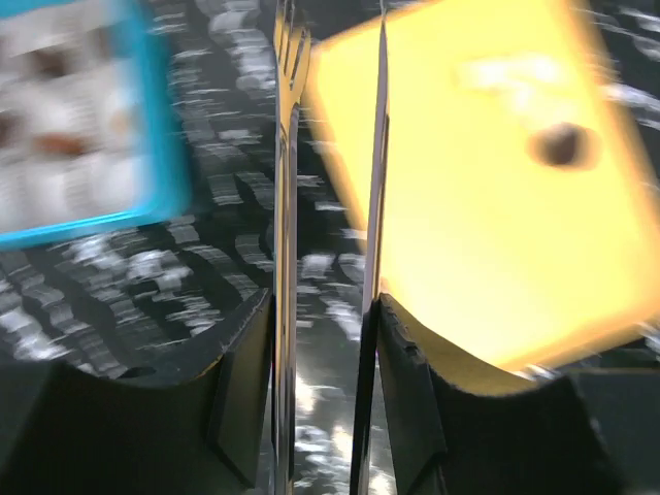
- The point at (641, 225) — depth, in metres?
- 0.320 metres
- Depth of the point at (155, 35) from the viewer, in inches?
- 13.7 inches
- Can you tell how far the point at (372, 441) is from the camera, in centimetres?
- 34.1 centimetres
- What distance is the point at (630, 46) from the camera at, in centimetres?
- 32.4 centimetres
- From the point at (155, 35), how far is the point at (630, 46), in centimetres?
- 39.9 centimetres
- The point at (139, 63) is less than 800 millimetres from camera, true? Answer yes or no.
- Yes
